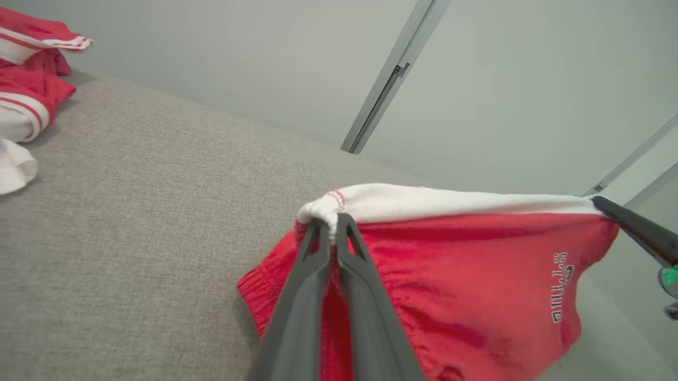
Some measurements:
(1) So how far away from us is pixel x=181, y=152 in this picture (centimeters)? Digits only.
Solution: 22.2
(2) the depth at pixel x=276, y=173 (centimeters)? Digits only.
Solution: 26.1
(3) Looking at this photo, what's the depth of pixel x=89, y=179 (centimeters)? Digits only.
Solution: 16.2
(4) Estimate the camera's range to pixel x=408, y=70. (Unit: centimeters) Digits only.
Solution: 63.2
(5) how far is it pixel x=65, y=110 to pixel x=276, y=173
(Unit: centimeters) Digits only.
Solution: 17.7
(6) what is distance of pixel x=107, y=284 to the camera
(Unit: centimeters) Digits only.
Solution: 12.5
(7) I'd like the distance from the camera to pixel x=65, y=110. (Unit: centimeters) Digits only.
Solution: 19.7
(8) How much distance separates the camera from pixel x=222, y=195 (centimeters)? Digits only.
Solution: 20.3
